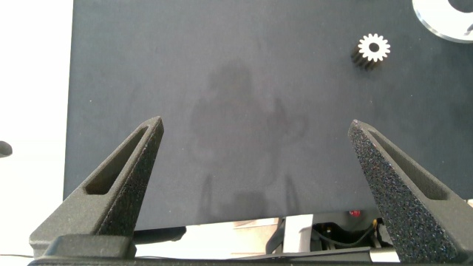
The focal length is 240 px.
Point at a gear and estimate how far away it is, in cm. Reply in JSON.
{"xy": [372, 50], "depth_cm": 34.0}
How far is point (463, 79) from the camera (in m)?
0.34
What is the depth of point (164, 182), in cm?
32.8
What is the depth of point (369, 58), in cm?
32.5
